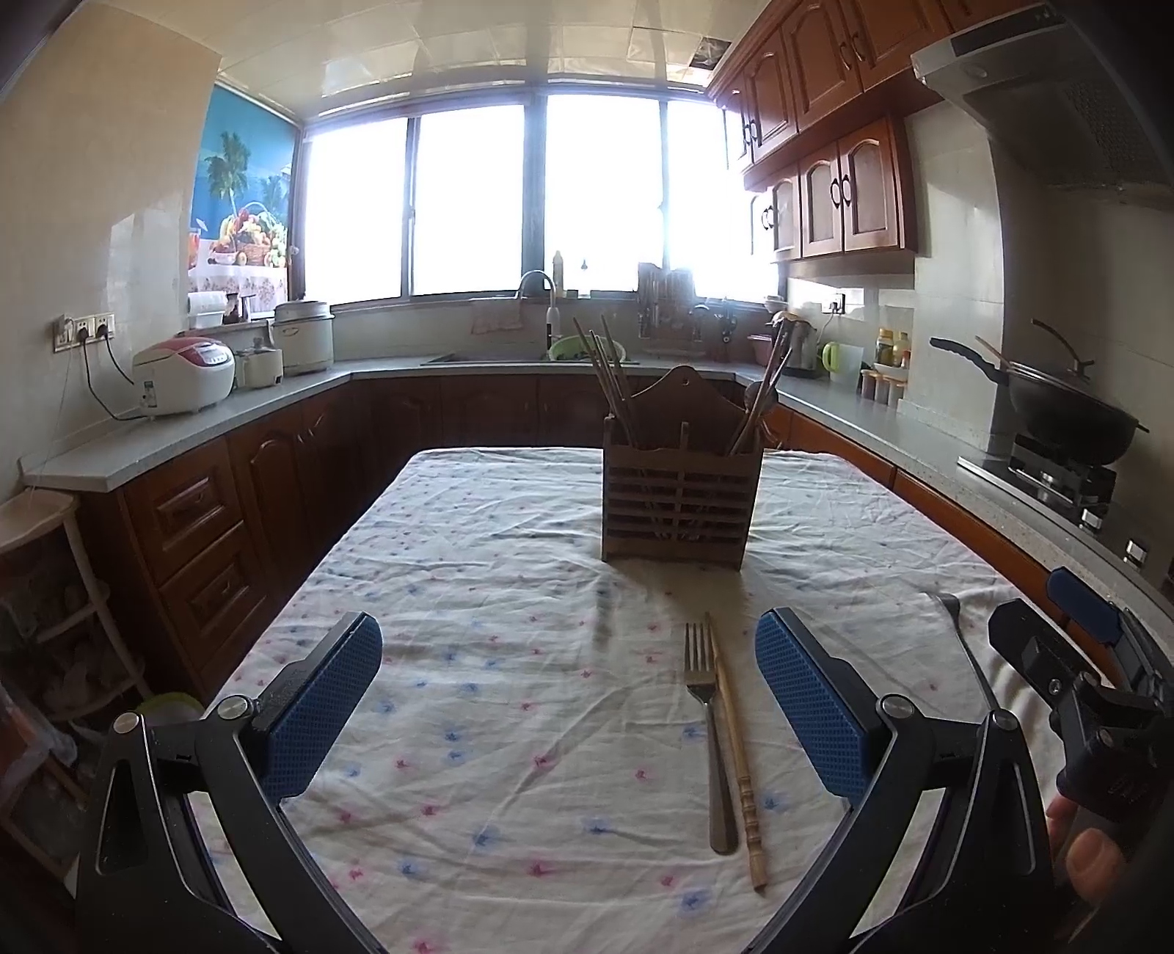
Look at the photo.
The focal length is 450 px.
Input: Trading the positions of the metal fork at x=706, y=723 and the rice cooker at x=184, y=375, which of them, the rice cooker at x=184, y=375 or the metal fork at x=706, y=723, moves to the left?
Output: the metal fork
Input: Of the rice cooker at x=184, y=375 and the metal fork at x=706, y=723, is the metal fork at x=706, y=723 the one that isn't nearer the camera?
Output: no
Input: Rejecting the object shown lower in the frame, which of the rice cooker at x=184, y=375 or the metal fork at x=706, y=723 would be chosen?
Output: the rice cooker
Input: Starting above the metal fork at x=706, y=723, does the gripper need to move right in the image to reach the rice cooker at x=184, y=375?
Output: no
